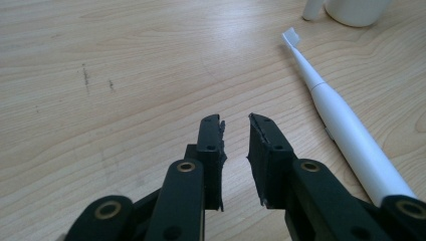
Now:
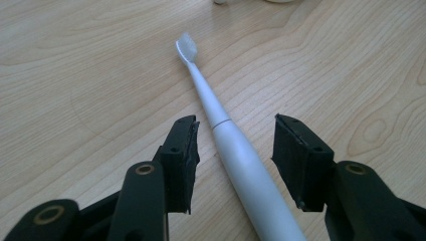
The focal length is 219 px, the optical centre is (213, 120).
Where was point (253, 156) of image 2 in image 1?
[347, 107]
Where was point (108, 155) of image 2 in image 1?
[228, 95]
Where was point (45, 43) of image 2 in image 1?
[183, 23]
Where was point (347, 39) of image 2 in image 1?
[407, 57]
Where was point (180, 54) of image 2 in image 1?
[286, 41]
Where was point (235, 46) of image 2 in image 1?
[320, 47]
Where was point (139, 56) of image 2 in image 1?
[249, 41]
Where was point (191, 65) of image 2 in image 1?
[294, 49]
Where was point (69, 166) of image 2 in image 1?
[199, 97]
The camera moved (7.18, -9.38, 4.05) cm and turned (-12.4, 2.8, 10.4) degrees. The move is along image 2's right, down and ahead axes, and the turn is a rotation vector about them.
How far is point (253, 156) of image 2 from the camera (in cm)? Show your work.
In image 1: (347, 107)
Lens distortion: small
With the camera's turn undone = (347, 107) rotated by (12.4, -2.8, -10.4) degrees = (330, 35)
Disparity in y = 35 − 156 = -121 px
Pixels from centre = 35 − 120 = -85 px
Depth = (focal length × move down − pixels from centre × move ahead) / disparity = (219 × (-9.38) − (-85) × 4.05) / (-121) = (-2054.22 − (-344.25)) / (-121) = -1709.97 / (-121) = 14.1 cm
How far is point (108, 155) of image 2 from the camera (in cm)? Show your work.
In image 1: (228, 95)
Lens distortion: small
With the camera's turn undone = (228, 95) rotated by (12.4, -2.8, -10.4) degrees = (208, 44)
Disparity in y = 44 − 155 = -111 px
Pixels from centre = 44 − 120 = -76 px
Depth = (focal length × move down − pixels from centre × move ahead) / disparity = (219 × (-9.38) − (-76) × 4.05) / (-111) = (-2054.22 − (-307.8)) / (-111) = -1746.42 / (-111) = 15.7 cm
